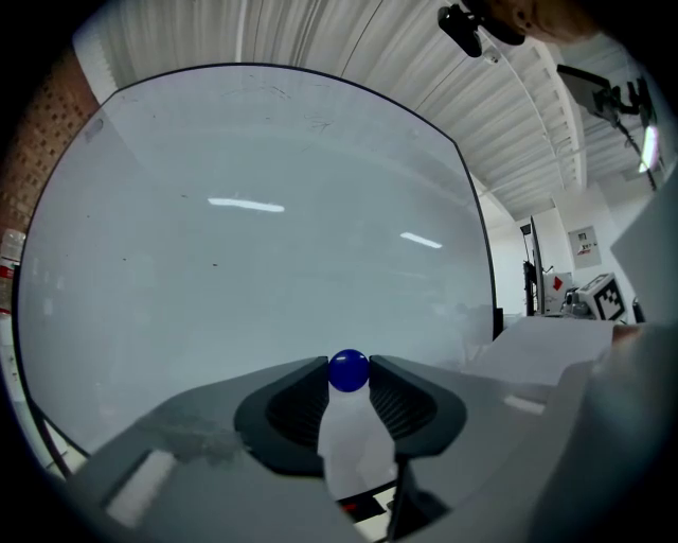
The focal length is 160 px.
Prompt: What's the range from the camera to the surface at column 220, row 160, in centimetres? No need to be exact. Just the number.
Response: 15

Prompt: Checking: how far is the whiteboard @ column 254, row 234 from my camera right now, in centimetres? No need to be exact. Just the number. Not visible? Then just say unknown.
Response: 15

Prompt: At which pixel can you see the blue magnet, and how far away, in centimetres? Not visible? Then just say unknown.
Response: column 349, row 371, 9 cm

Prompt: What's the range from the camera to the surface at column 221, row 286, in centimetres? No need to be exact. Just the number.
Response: 13

